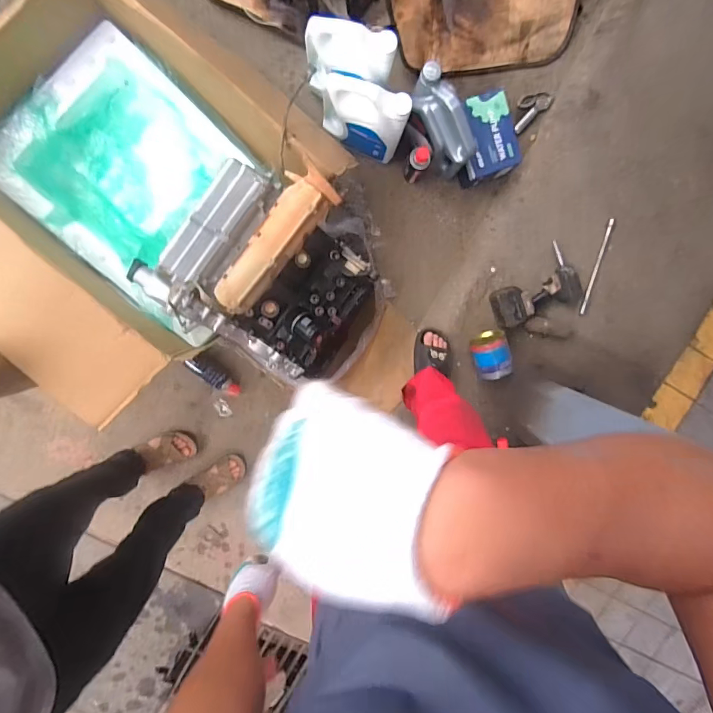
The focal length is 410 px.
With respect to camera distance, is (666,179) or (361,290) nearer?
(361,290)

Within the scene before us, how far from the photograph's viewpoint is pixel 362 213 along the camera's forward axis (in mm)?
1296

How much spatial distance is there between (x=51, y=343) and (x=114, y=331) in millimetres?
185

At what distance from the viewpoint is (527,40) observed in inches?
48.46

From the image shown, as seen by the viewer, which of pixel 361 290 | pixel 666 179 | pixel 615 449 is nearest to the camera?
pixel 615 449

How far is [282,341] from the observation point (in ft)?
3.562

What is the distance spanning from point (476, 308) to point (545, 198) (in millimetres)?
416

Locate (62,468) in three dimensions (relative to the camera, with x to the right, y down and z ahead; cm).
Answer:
(-93.3, 35.6, 136.2)

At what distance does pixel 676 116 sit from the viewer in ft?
4.075

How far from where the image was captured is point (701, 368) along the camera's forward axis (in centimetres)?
137.1

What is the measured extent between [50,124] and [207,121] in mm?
352

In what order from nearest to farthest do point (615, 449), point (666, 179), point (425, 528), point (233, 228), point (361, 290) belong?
point (425, 528)
point (615, 449)
point (233, 228)
point (361, 290)
point (666, 179)

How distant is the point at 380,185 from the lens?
1273 mm

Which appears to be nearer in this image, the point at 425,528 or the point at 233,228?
the point at 425,528

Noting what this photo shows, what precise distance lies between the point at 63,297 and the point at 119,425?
1.683 ft

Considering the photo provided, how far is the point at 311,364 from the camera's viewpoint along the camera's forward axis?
1127mm

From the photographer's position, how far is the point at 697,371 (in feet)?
4.494

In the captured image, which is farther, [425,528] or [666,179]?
[666,179]

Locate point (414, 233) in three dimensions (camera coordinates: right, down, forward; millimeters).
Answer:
(188, -389, 1288)

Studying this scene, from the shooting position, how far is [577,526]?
0.626ft

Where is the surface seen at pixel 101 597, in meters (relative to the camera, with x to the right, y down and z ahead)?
(-0.457, 0.436, 0.768)

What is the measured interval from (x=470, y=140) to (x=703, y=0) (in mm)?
1076

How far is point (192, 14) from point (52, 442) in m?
1.336
